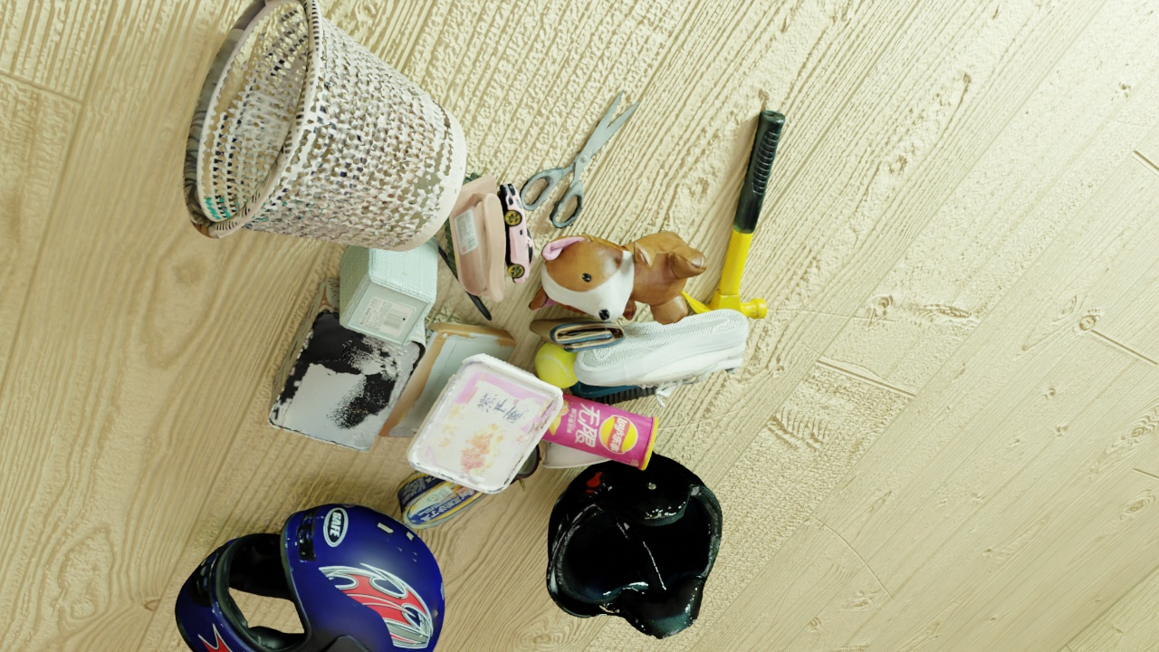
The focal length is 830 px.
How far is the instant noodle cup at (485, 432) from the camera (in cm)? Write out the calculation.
Opposite edges: (518, 367), (446, 481)
True span across the line of sight ≈ 16.3 cm
Span in the image = √((518 - 446)² + (481 - 367)²) = 135 px
Distance = focal length · true span / span in the image = 830 · 16.3 / 135 = 100.2 cm
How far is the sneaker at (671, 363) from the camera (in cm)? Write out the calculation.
Opposite edges: (574, 371), (746, 345)
True span across the line of sight ≈ 22.6 cm
Span in the image = √((746 - 574)² + (371 - 345)²) = 174 px
Distance = focal length · true span / span in the image = 830 · 22.6 / 174 = 107.8 cm
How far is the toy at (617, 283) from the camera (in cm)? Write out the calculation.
Opposite edges: (542, 255), (706, 267)
True span across the line of sight ≈ 19.9 cm
Span in the image = √((706 - 542)² + (267 - 255)²) = 164 px
Distance = focal length · true span / span in the image = 830 · 19.9 / 164 = 100.7 cm
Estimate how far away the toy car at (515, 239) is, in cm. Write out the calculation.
Opposite edges: (510, 183), (522, 282)
True span across the line of sight ≈ 11.4 cm
Span in the image = √((522 - 510)² + (282 - 183)²) = 100 px
Distance = focal length · true span / span in the image = 830 · 11.4 / 100 = 94.6 cm
